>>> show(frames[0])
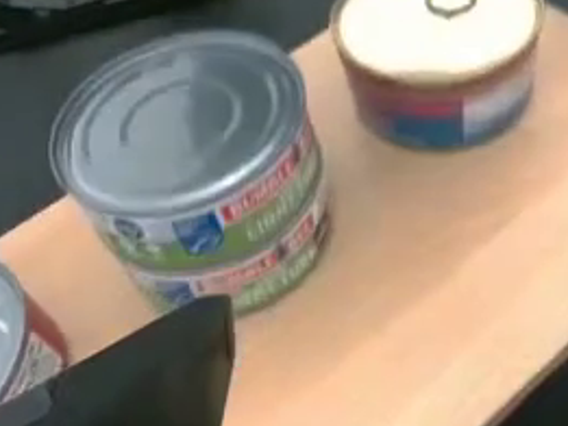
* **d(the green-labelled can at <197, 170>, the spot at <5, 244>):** 13 centimeters
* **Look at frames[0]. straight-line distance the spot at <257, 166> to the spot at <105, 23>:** 50 centimeters
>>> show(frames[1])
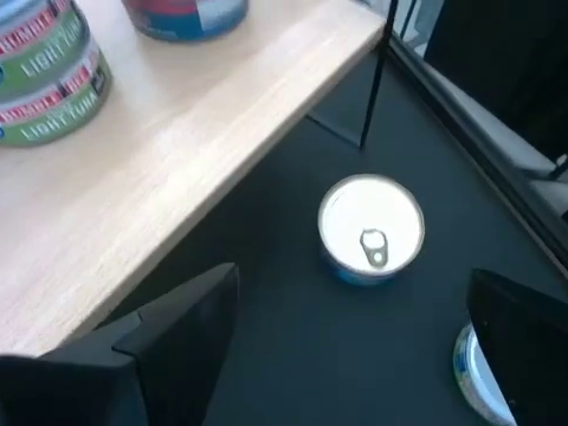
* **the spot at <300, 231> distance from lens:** 35 centimeters
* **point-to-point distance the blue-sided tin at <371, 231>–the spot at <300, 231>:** 7 centimeters
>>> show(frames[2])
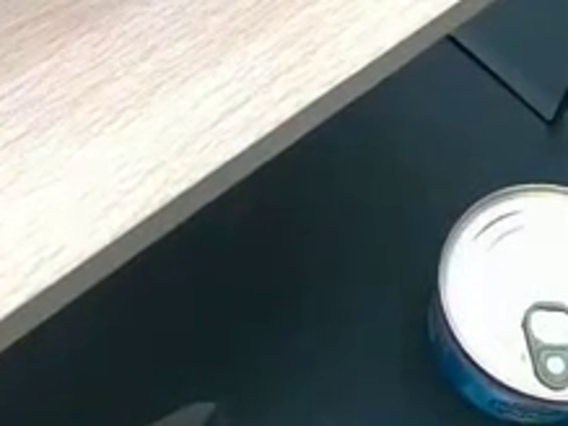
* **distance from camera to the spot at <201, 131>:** 20 centimeters
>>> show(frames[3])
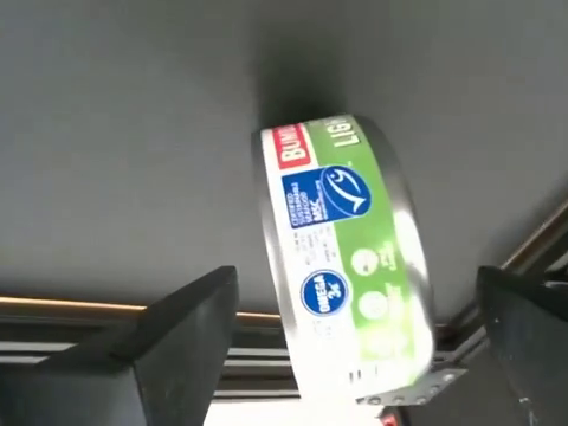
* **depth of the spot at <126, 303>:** 21 centimeters
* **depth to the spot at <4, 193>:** 15 centimeters
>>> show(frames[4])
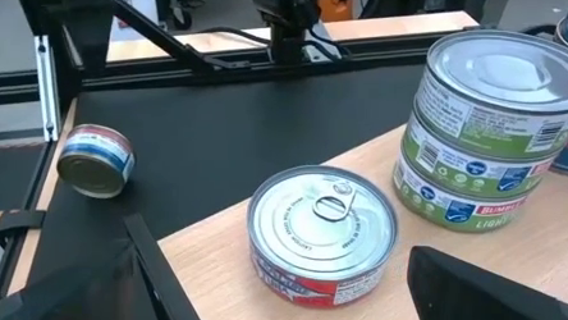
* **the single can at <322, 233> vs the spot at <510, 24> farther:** The spot at <510, 24>
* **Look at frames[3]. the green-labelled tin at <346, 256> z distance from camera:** 10 centimeters
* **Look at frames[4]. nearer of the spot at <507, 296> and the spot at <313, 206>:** The spot at <507, 296>
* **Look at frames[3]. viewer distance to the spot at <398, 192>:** 10 centimeters
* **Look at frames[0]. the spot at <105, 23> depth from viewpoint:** 66 centimeters
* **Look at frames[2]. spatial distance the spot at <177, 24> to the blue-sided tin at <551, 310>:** 16 centimeters
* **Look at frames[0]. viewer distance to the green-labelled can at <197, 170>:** 22 centimeters
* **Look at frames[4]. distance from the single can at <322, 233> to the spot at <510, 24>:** 306 centimeters
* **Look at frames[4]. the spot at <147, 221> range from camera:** 46 centimeters
